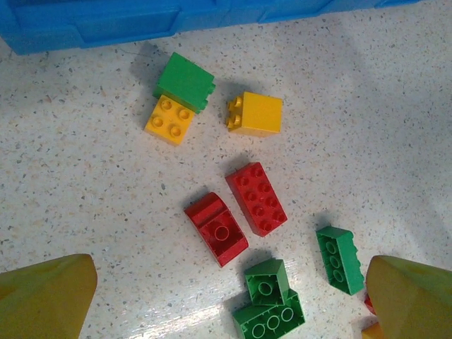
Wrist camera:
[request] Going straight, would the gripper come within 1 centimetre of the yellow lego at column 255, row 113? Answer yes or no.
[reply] No.
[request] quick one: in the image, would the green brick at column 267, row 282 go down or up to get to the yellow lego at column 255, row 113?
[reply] up
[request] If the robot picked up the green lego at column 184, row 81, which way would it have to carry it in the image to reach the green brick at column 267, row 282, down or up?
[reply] down
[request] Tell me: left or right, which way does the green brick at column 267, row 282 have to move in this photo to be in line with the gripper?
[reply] left
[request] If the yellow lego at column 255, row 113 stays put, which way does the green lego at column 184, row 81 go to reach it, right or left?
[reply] right
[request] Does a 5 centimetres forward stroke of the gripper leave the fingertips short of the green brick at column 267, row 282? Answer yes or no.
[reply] Yes.
